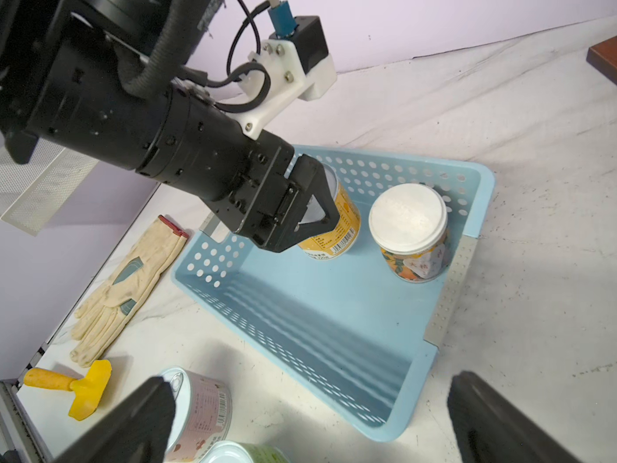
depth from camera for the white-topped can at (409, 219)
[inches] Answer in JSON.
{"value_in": 10.1}
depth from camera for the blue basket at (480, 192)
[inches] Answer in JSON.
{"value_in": 9.1}
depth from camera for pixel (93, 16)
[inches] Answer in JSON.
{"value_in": 4.6}
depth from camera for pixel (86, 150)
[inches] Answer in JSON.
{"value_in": 5.6}
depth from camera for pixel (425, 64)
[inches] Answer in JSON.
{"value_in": 18.6}
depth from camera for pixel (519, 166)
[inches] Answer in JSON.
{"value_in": 12.4}
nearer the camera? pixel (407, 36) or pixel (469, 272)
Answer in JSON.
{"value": "pixel (469, 272)"}
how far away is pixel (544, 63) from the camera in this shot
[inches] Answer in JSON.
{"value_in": 14.5}
